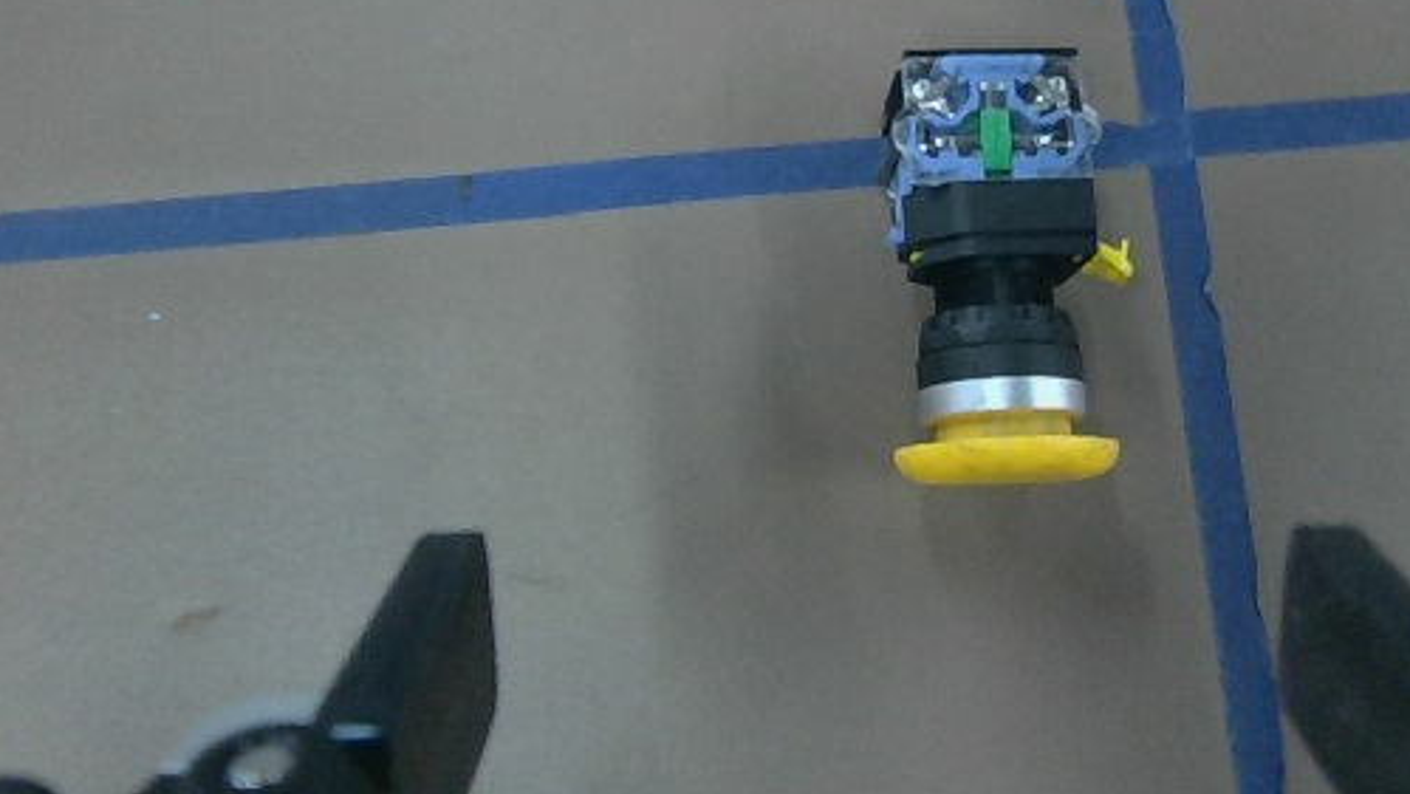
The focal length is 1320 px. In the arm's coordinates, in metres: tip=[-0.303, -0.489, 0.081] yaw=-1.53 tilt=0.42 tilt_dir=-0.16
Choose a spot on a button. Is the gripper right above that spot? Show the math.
Button: pixel (993, 283)
Going straight down, the gripper lands at: (823, 557)
Error right in the picture ≈ 0.028 m
Error up in the picture ≈ 0.047 m
Picture right, in the arm's axes = (cos(yaw), sin(yaw)) = (cos(-1.53), sin(-1.53)) = (0.041, -0.999)
Picture up, in the arm's axes = (-sin(yaw), cos(yaw)) = (0.999, 0.041)
Move = error right · picture right + error up · picture up = 0.028 · (0.041, -0.999) + 0.047 · (0.999, 0.041) = (0.048, -0.026) m
Goal = tip + move = (-0.303, -0.489) + (0.048, -0.026) = (-0.255, -0.515) m
Distance to move = √(0.048² + (-0.026)²) = 0.055 m
Lined up (within 0.02 m)? 0.055 ≥ 0.02, so no
